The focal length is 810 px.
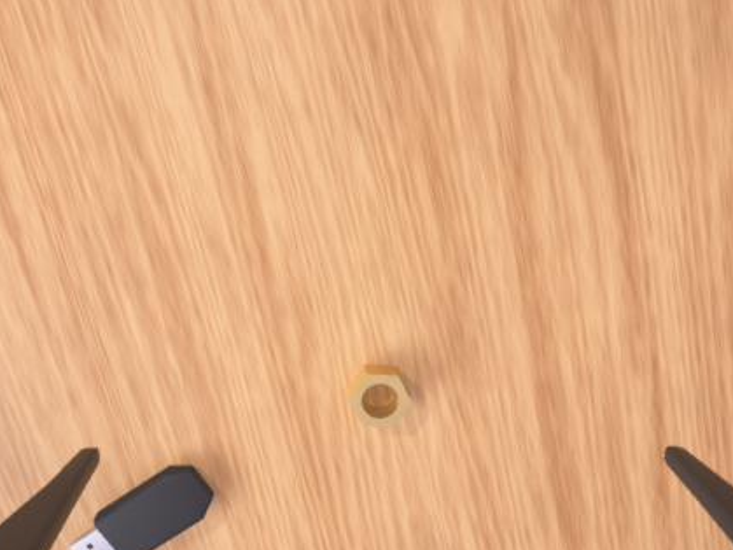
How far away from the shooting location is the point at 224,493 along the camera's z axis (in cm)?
24.5

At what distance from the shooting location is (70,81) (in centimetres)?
21.5

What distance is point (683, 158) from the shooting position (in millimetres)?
228

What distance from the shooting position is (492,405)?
0.795ft

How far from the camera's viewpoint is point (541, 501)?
0.822 feet

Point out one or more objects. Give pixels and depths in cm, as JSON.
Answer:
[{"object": "plug", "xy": [144, 517], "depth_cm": 23.8}, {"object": "nut", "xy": [385, 412], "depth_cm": 23.6}]

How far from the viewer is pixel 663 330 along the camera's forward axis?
23.9cm

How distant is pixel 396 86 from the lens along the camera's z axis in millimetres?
220
